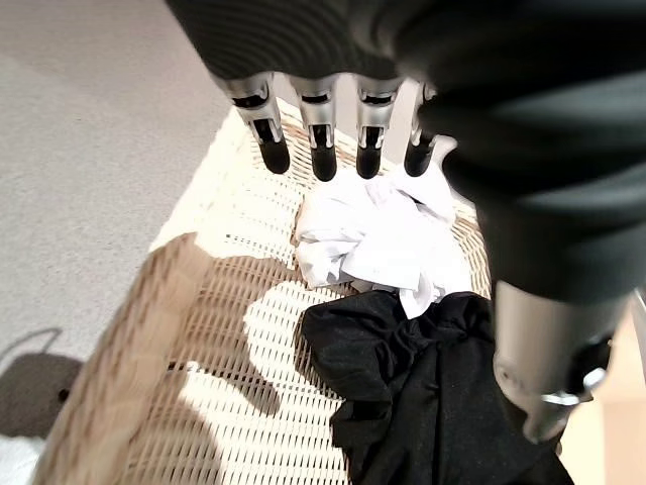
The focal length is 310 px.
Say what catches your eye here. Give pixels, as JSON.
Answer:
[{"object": "black garment", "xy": [433, 394]}, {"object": "crumpled white garment", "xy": [378, 237]}]

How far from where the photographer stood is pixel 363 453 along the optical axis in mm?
248

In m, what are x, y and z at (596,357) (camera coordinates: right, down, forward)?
(0.059, 0.021, 0.070)

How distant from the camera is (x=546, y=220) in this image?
54 millimetres

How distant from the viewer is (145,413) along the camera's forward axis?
206 millimetres

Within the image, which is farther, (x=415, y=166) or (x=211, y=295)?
(x=211, y=295)

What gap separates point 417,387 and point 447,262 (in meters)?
0.13

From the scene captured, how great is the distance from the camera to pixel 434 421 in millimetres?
252

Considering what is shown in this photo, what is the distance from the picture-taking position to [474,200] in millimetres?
62

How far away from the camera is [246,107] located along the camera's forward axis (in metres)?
0.11

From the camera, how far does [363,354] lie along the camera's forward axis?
255mm

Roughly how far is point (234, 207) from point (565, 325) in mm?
265

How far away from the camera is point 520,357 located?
7.8cm

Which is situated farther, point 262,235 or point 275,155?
point 262,235

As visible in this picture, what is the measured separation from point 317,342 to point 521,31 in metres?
0.24

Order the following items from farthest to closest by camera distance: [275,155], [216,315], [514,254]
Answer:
[216,315] → [275,155] → [514,254]

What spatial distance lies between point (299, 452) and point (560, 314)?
235mm

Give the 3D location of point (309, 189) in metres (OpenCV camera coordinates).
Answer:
(-0.021, -0.074, 0.329)
